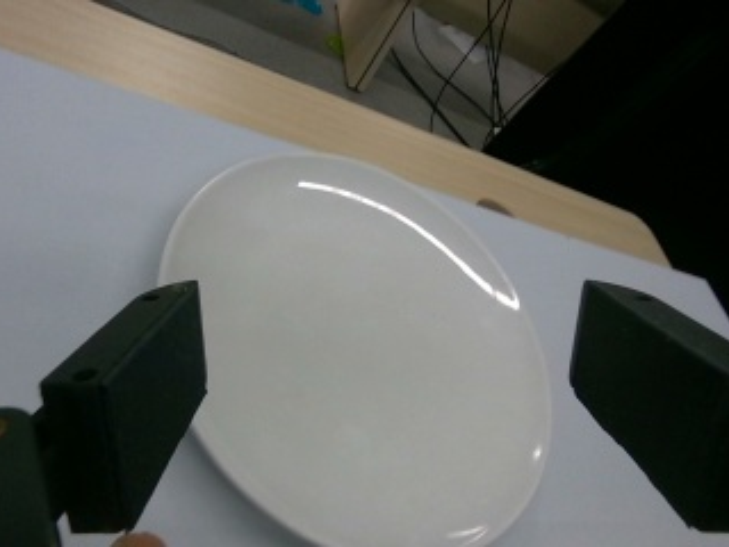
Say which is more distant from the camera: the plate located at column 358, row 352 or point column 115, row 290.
the plate located at column 358, row 352
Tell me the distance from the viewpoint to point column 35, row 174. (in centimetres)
19.3 centimetres
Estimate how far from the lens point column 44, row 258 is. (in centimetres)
17.8 centimetres
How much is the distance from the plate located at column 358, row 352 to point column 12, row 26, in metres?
0.246 metres
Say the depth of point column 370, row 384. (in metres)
0.219 metres
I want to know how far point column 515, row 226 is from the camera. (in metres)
0.359 metres
